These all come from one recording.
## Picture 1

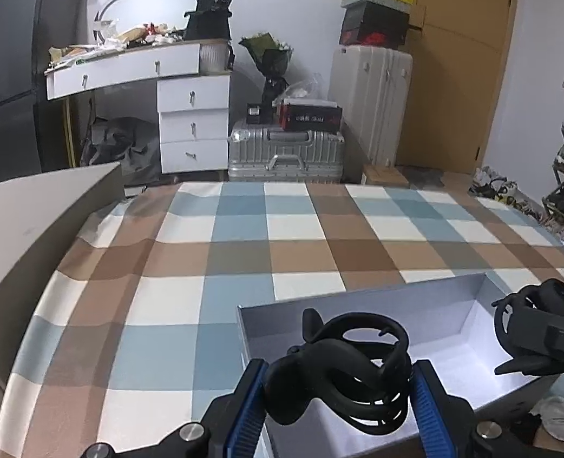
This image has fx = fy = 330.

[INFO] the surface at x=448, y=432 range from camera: 60 mm.
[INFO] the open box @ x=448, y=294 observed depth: 205 mm.
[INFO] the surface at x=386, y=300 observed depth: 194 mm.
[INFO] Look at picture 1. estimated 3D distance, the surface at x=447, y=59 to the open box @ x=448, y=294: 2169 mm.
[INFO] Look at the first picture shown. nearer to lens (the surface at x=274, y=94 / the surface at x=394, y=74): The surface at x=394, y=74.
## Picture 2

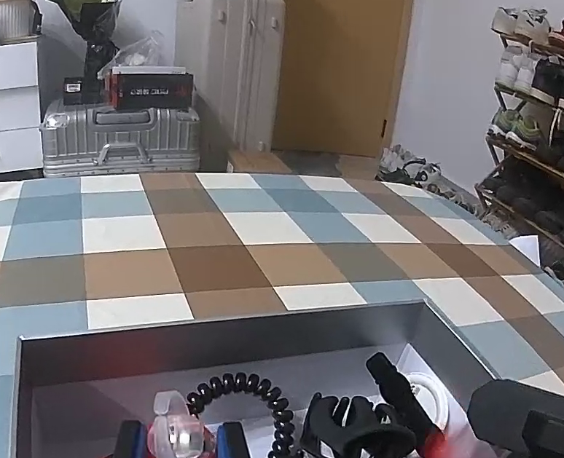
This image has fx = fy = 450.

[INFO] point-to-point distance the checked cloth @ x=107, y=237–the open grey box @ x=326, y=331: 223 mm.
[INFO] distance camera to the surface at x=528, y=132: 1431 mm.
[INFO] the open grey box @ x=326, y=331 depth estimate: 194 mm.
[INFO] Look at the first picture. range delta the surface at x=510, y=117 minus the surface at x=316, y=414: 1610 mm.
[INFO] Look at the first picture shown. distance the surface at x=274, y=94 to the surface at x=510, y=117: 1559 mm.
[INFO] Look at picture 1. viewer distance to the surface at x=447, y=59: 1779 mm.
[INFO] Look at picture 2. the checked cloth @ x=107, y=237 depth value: 344 mm.
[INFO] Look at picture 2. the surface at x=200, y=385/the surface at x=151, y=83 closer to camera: The surface at x=200, y=385.
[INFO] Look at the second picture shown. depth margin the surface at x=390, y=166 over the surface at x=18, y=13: 882 mm.
